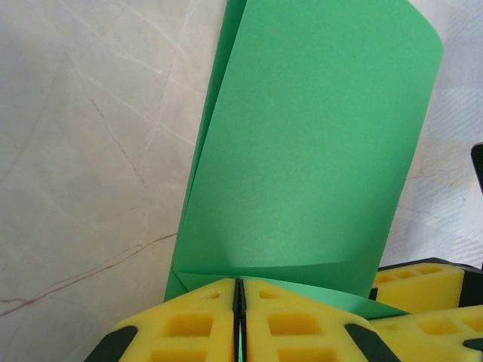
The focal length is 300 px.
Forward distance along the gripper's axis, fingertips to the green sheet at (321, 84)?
0.034 meters.
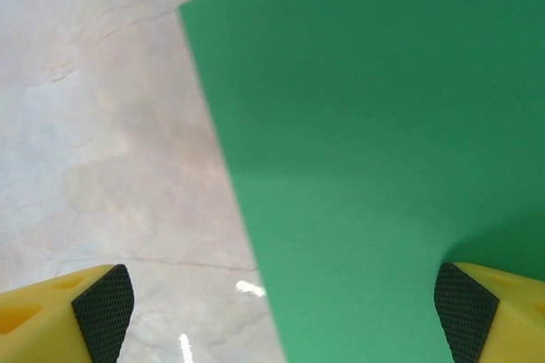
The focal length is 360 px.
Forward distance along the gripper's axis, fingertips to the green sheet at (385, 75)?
0.013 meters.
